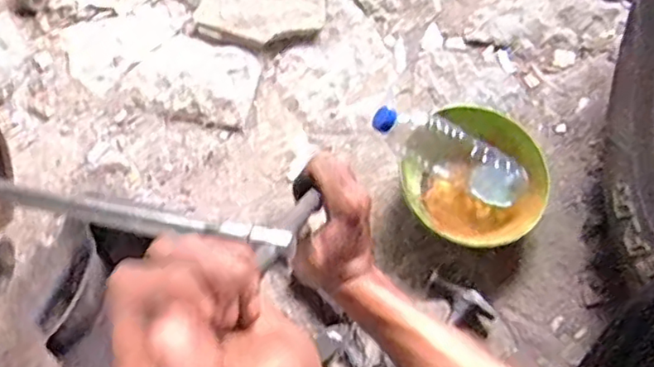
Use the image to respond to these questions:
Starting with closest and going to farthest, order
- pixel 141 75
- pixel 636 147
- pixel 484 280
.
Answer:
pixel 636 147
pixel 484 280
pixel 141 75

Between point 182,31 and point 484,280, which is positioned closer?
point 484,280

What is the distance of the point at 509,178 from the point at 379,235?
184mm

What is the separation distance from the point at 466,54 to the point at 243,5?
0.35 meters

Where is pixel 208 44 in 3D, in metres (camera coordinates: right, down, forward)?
(-0.179, -0.210, 0.929)

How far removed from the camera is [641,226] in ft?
2.15

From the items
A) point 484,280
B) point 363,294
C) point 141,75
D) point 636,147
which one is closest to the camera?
point 363,294

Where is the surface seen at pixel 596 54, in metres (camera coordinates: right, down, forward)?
(0.412, -0.198, 0.943)

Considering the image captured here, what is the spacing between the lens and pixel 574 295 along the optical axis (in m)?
0.78

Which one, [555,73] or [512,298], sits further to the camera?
[555,73]

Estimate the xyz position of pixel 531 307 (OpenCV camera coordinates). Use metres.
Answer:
(0.258, 0.157, 0.780)

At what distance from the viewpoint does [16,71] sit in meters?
0.89

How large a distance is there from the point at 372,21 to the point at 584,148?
1.232 ft

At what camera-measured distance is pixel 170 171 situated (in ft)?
2.83

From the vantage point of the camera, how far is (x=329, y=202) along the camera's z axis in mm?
481

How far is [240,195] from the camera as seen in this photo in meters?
0.85

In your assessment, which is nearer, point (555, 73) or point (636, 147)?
point (636, 147)

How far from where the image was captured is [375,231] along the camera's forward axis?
2.713 feet

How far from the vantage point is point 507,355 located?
757mm

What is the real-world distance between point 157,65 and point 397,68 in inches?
14.28

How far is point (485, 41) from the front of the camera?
95.8 centimetres

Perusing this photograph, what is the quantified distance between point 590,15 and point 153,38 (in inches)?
27.15

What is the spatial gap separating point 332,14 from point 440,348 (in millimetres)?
673
